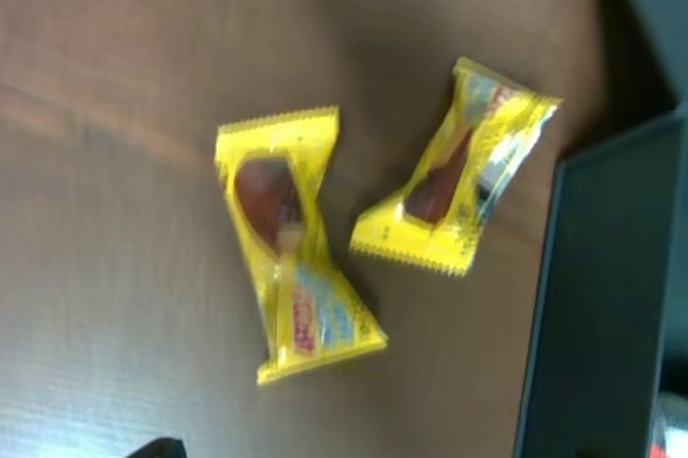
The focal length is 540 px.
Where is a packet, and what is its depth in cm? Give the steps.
Position in the image: (422, 229)
Edges: (403, 261), (504, 78)
Apparent size = sqrt((504 - 403)^2 + (261 - 78)^2) = 209 px
Actual size: about 9.5 cm
Depth = focal length * actual size / apparent size = 540 * 9.5 / 209 = 24.5 cm
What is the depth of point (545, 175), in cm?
28.3
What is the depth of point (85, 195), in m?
0.223
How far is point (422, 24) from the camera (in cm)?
27.0
